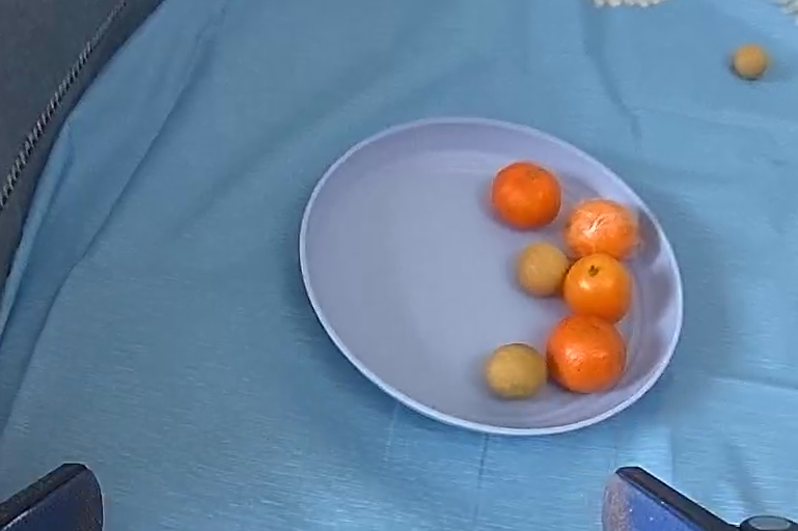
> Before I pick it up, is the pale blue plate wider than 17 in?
nope
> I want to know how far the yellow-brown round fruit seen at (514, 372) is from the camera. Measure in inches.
approx. 13.8 in
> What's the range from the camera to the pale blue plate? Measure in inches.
approx. 15.8 in
